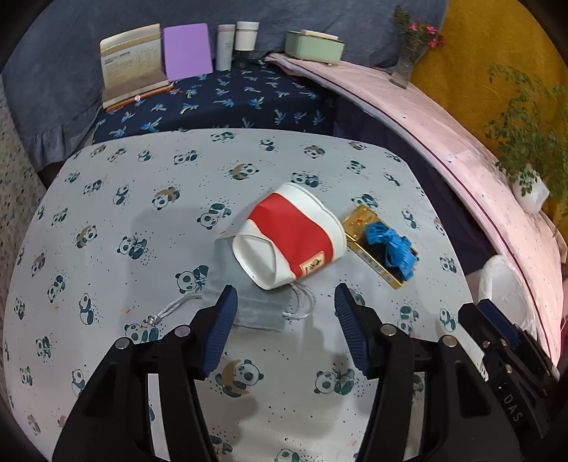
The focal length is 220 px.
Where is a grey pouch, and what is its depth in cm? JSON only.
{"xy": [261, 308], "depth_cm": 16.7}
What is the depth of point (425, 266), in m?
0.224
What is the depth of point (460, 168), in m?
0.325
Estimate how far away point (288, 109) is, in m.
0.546
